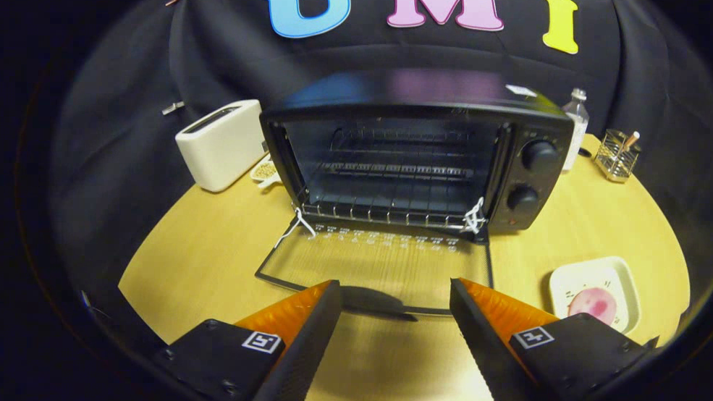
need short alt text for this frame Gripper facing an open black toaster oven on a wooden table
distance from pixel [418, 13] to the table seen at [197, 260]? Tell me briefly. Around 0.811m, point to point.
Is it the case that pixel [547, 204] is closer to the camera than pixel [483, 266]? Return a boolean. false
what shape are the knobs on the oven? Round
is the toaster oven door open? Yes, it's folded down.
